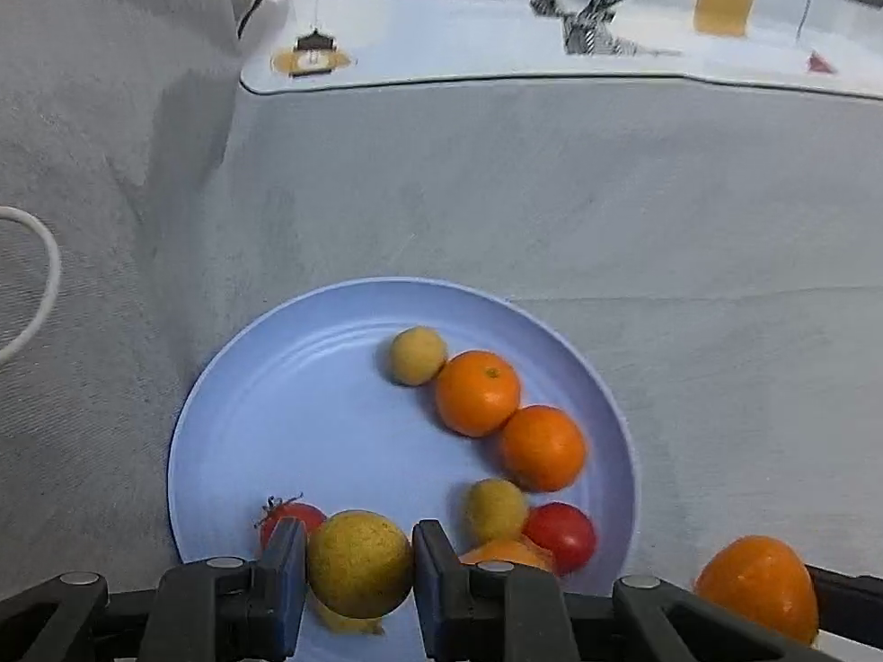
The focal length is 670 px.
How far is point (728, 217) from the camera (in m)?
0.390
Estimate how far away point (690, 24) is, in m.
0.508
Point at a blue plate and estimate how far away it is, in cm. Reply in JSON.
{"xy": [299, 407], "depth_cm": 29.8}
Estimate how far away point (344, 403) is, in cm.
30.3
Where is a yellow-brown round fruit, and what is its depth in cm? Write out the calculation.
Location: (359, 552)
Opposite edges: (360, 511), (360, 619)
Apparent size = 619 - 511 = 108 px
True size ≈ 2.2 cm
Depth = focal length · true size / apparent size = 670 · 2.2 / 108 = 13.6 cm
